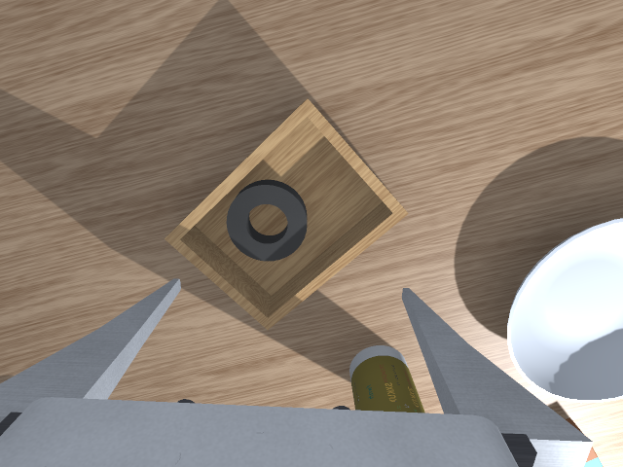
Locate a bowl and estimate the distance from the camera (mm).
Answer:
(572, 318), 348 mm

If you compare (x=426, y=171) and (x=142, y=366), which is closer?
(x=426, y=171)

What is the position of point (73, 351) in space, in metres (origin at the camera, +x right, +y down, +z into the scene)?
(-0.073, 0.036, 0.119)

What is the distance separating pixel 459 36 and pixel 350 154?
11.7cm

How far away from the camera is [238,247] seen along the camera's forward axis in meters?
0.302

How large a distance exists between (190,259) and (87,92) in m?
0.143

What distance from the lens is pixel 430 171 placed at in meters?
0.306

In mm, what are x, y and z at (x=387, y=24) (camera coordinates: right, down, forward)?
(53, -146, 271)

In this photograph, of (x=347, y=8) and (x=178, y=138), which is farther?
(x=178, y=138)

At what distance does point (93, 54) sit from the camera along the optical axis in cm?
27.5

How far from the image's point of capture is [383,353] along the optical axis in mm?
349

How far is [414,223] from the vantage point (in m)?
0.320

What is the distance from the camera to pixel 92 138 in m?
0.294

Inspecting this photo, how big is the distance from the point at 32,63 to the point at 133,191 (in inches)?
4.31

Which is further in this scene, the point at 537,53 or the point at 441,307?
the point at 441,307

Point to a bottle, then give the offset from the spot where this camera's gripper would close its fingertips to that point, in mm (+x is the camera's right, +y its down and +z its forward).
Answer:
(383, 381), offset (67, 97, 145)

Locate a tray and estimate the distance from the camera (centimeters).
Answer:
[326, 202], 31.0 centimeters

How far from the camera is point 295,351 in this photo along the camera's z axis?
14.23 inches

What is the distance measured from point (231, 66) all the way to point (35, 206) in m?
0.195

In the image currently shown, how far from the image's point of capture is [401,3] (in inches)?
10.49
